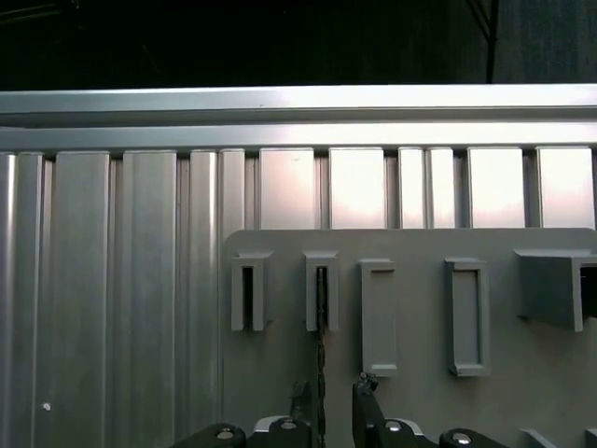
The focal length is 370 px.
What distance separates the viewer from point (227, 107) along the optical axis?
8.20 inches

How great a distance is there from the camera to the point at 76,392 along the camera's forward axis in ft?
0.673

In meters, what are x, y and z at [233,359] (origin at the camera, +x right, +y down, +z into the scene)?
(-0.035, 0.071, 0.201)

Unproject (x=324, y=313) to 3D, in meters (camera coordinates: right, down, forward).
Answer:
(0.013, 0.042, 0.185)

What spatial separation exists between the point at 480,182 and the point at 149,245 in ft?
0.624

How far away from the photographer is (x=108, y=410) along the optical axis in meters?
0.205

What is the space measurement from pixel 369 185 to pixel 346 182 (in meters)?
0.013

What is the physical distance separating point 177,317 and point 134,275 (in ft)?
0.111

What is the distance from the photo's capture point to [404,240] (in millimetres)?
200

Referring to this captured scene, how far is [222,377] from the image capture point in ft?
0.672

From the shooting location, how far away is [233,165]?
0.685ft

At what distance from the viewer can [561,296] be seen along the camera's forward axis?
170 millimetres

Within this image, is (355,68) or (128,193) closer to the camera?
(128,193)

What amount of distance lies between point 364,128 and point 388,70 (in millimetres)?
909

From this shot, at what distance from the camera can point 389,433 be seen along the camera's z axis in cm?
11.1

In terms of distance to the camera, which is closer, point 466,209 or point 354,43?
point 466,209

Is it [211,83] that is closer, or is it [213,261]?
[213,261]

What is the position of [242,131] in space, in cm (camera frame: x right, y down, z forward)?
(-3.1, -5.5, 20.8)

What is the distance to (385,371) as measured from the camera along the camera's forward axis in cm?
18.7

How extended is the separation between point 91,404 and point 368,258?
175 mm

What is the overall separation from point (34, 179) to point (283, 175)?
0.467 ft
